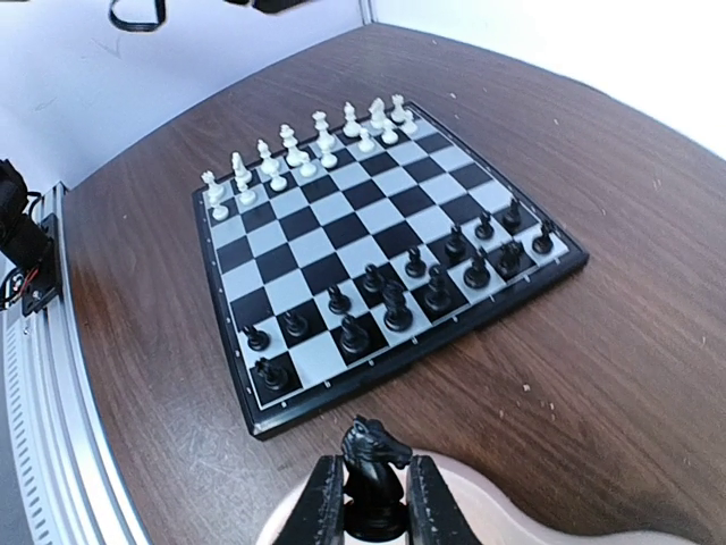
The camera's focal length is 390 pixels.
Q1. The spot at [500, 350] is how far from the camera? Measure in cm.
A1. 25.1cm.

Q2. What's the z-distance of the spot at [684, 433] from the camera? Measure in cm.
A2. 18.5cm.

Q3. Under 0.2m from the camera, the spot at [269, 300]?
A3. No.

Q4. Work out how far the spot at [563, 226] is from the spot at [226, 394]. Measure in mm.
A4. 307mm.

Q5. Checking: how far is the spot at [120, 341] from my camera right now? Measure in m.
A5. 0.300m.

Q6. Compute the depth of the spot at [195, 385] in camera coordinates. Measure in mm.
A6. 265mm.

